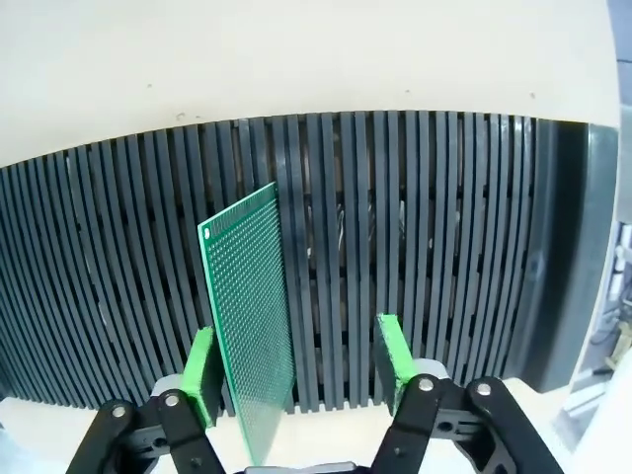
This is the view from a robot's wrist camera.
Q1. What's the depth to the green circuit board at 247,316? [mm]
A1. 137

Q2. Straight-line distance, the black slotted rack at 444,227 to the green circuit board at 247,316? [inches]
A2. 4.4

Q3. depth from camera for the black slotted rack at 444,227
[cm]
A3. 18.3

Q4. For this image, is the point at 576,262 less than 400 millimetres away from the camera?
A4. Yes

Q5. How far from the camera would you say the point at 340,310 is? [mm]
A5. 194

